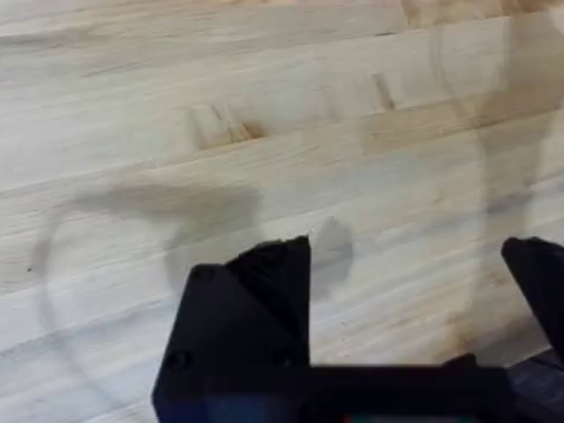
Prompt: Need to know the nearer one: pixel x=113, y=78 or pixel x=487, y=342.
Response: pixel x=113, y=78

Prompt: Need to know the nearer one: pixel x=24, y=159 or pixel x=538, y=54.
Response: pixel x=24, y=159

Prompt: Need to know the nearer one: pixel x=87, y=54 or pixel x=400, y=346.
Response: pixel x=87, y=54

